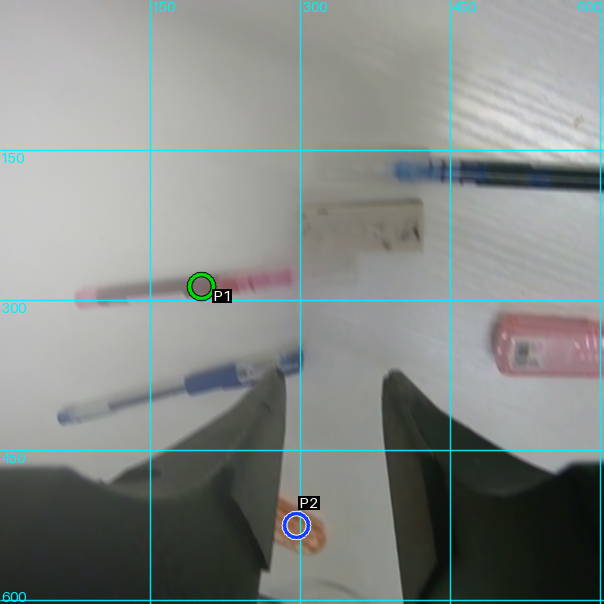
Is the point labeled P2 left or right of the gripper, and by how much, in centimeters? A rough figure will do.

left 2 cm

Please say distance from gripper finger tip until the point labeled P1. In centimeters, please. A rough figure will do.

11 cm

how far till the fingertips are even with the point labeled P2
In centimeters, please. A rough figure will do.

1 cm

